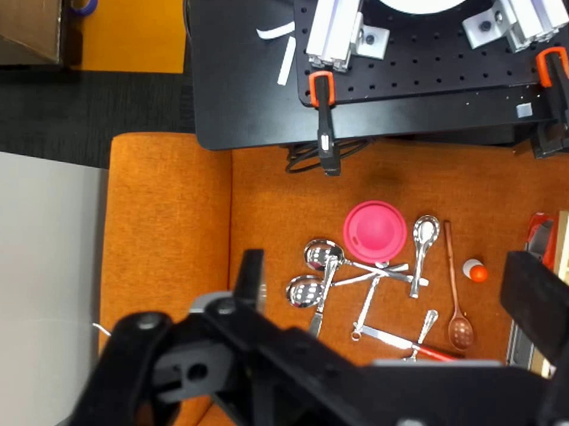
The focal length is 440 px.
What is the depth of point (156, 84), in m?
1.431
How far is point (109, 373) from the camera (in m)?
0.090
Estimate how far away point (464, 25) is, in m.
0.500
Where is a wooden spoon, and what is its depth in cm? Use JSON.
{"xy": [460, 326], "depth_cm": 79.1}
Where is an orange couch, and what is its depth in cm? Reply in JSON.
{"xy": [205, 204], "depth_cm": 81.1}
